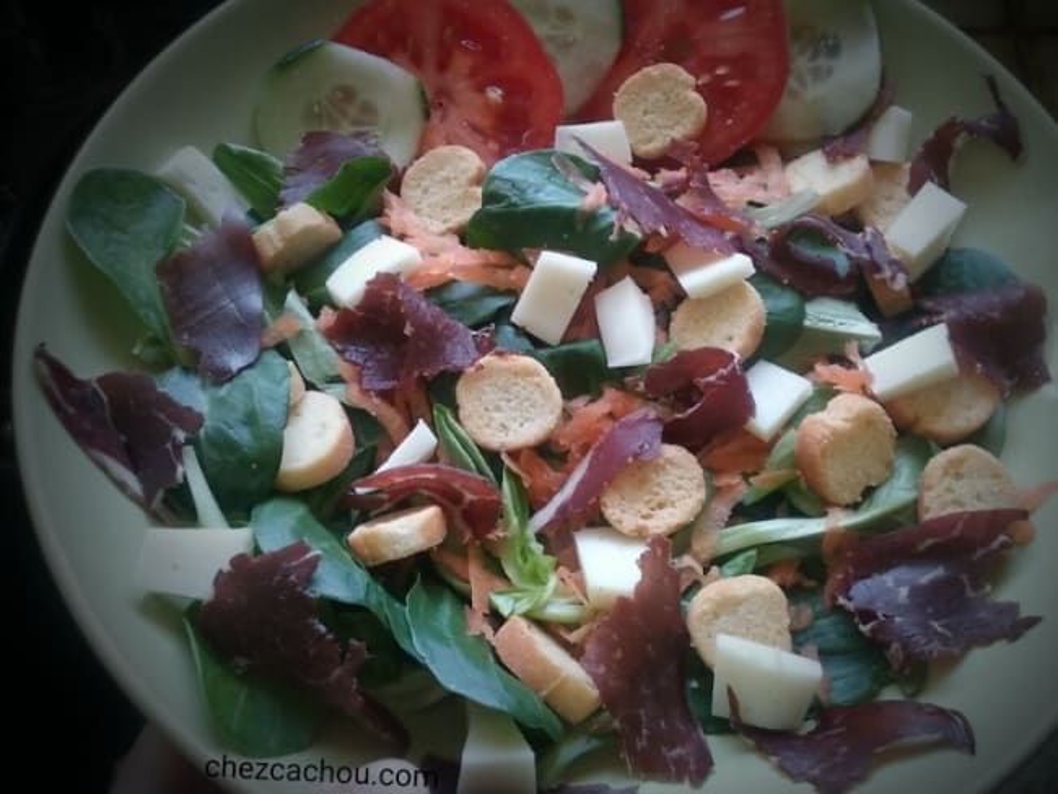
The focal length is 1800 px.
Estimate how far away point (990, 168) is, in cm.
45.1
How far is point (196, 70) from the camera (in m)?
0.437
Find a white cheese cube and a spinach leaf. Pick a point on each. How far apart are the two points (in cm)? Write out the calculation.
White cheese cube: at (187, 558), depth ≈ 38.6 cm
Spinach leaf: at (127, 235), depth ≈ 41.6 cm
Gap in the image plane ≈ 7.5 cm
Depth gap = 41.6 − 38.6 = 3.0 cm
Straight-line distance = √(gap in the image plane² + depth gap²) = √(7.5² + 3.0²) = 8.1 cm
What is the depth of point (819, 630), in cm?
40.2
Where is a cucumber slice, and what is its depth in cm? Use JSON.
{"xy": [341, 100], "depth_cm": 44.2}
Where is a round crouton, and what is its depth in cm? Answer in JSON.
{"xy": [946, 407], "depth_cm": 42.4}
